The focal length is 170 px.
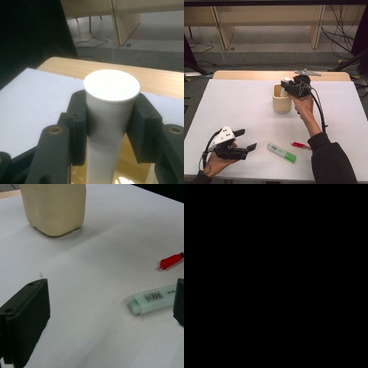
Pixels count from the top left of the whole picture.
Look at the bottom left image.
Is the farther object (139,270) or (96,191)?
(96,191)

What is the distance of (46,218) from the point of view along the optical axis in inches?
10.06

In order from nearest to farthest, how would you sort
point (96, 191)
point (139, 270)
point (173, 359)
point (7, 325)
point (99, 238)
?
1. point (7, 325)
2. point (173, 359)
3. point (139, 270)
4. point (99, 238)
5. point (96, 191)

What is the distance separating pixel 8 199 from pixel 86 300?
33.2cm

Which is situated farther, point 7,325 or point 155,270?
point 155,270

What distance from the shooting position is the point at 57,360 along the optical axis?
0.481 feet

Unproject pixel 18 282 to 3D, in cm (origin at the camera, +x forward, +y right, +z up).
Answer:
(20.8, -9.0, -0.8)

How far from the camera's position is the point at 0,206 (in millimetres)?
355

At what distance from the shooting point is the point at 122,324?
0.177 metres

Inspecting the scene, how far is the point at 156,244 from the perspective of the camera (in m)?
0.304

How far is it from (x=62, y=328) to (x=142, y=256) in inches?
6.89

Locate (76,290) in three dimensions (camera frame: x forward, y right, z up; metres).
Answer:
(0.207, -0.019, -0.018)

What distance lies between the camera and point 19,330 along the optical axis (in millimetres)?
67

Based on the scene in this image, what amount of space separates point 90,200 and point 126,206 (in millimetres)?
95

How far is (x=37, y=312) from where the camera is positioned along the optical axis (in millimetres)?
83

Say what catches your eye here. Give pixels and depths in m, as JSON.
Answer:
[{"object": "green highlighter", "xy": [162, 297], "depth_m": 0.190}, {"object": "beige cup", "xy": [53, 207], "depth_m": 0.242}]

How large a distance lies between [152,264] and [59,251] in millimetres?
148

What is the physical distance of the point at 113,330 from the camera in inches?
6.75
